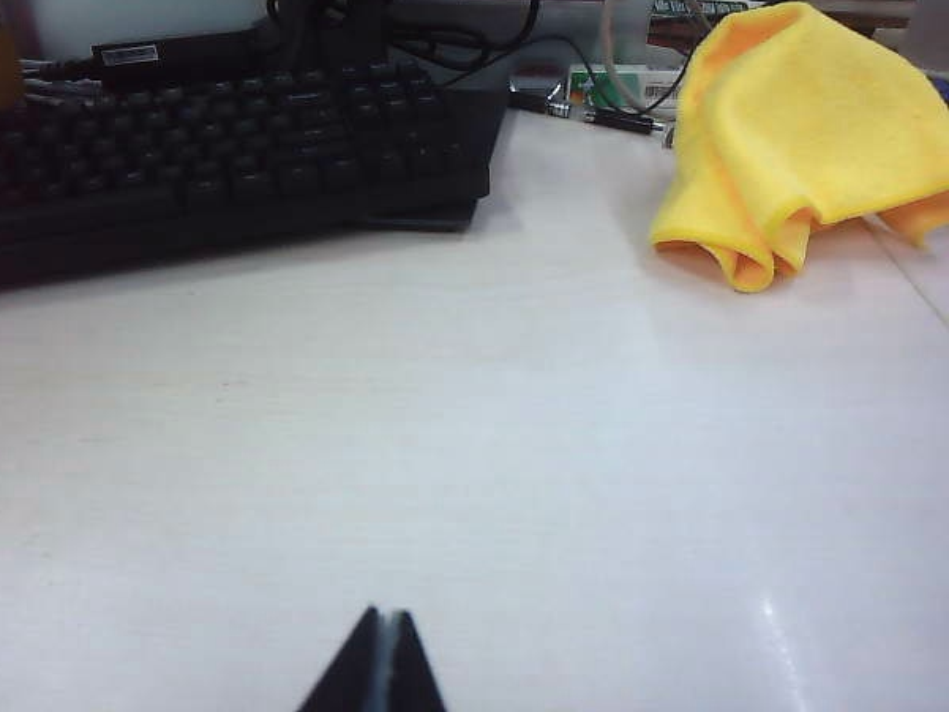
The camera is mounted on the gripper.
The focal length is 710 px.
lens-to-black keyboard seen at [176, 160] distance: 394 millimetres
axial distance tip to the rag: 314 millimetres
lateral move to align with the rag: Right 183 millimetres
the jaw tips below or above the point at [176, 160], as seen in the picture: Below
